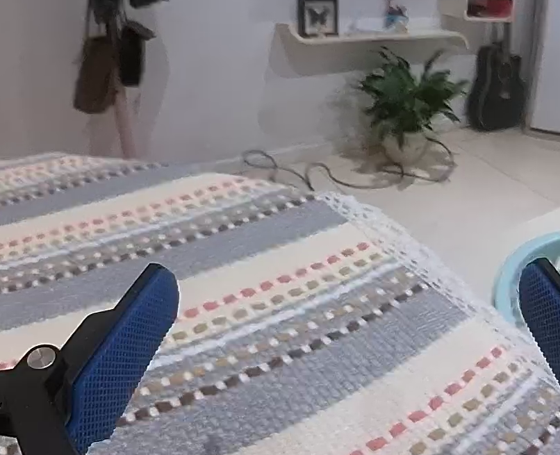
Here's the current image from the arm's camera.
The spot at (499,367) lies at roughly 0.2 m from the camera.
Of the spot at (519,48) and the spot at (420,188), the one nearer the lens is the spot at (420,188).
Checking the spot at (467,76) against the spot at (234,37), the farther from the camera turns out to be the spot at (467,76).
